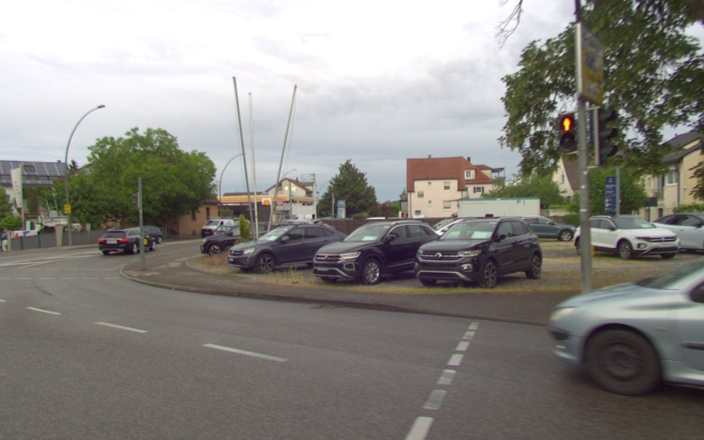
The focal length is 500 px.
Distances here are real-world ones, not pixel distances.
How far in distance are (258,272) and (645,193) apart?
29590mm

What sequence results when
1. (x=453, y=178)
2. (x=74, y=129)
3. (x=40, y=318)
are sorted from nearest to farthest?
1. (x=40, y=318)
2. (x=74, y=129)
3. (x=453, y=178)

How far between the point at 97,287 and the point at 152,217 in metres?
33.2

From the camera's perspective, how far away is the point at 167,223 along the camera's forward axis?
5069 cm

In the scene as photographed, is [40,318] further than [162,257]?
No

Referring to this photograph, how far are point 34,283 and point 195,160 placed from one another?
34.0m

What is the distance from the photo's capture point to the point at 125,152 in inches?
1825

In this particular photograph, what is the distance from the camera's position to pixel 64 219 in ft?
124

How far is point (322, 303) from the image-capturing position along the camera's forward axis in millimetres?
10386

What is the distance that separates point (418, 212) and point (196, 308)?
228ft

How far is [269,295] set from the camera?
11.3 m

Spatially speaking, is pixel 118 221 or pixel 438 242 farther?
pixel 118 221

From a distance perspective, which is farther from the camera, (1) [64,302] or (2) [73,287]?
(2) [73,287]

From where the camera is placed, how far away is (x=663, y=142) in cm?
1189

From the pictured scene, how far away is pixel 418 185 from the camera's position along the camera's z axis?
7824 cm

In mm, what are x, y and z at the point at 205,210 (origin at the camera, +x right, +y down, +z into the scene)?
(-17414, -1058, 59290)

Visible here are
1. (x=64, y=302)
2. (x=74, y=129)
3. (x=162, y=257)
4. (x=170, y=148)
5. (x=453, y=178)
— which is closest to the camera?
(x=64, y=302)

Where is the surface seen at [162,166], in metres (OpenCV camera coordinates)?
(-18.00, -4.99, 47.48)

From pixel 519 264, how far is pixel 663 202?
34815mm

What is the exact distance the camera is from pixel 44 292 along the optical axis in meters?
13.7

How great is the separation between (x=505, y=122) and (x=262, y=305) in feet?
23.8

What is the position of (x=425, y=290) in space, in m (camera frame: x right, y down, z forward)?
(1.63, 1.51, 11.16)

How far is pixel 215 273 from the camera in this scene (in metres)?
16.8
